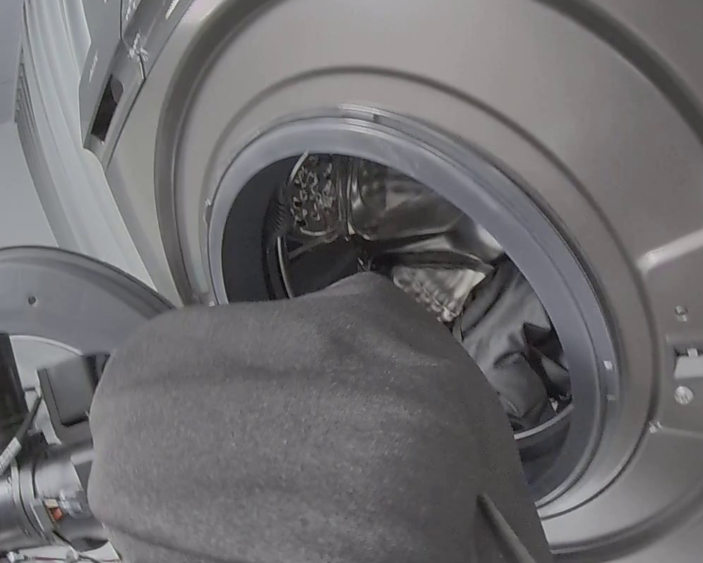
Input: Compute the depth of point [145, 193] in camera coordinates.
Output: ~33.8 centimeters
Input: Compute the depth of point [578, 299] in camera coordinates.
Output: ~12.8 centimeters
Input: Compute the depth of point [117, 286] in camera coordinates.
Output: ~33.6 centimeters
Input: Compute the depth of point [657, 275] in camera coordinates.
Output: ~10.7 centimeters
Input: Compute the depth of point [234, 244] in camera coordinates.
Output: ~28.7 centimeters
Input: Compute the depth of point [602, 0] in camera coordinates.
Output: ~7.8 centimeters
